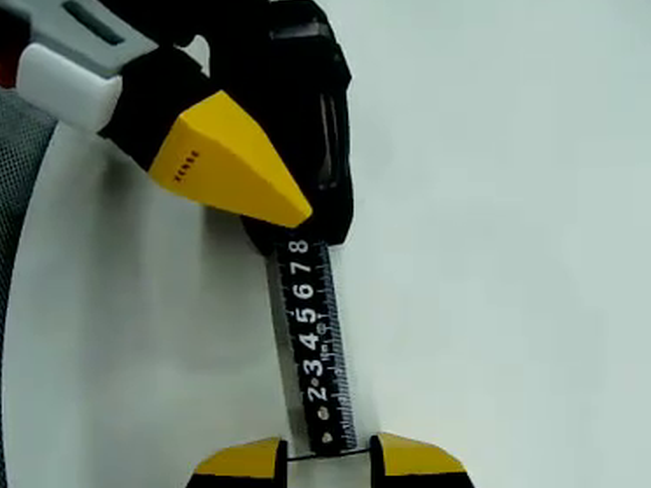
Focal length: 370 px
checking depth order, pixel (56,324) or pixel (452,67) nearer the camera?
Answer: Pixel (56,324).
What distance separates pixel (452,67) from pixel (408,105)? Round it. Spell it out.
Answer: Two inches.
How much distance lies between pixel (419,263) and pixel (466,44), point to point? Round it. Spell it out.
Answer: Seven inches.
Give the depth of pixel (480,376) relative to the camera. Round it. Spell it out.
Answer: Five inches.
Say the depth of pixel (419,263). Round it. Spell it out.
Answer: Six inches.
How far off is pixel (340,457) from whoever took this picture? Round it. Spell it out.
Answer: Five inches.
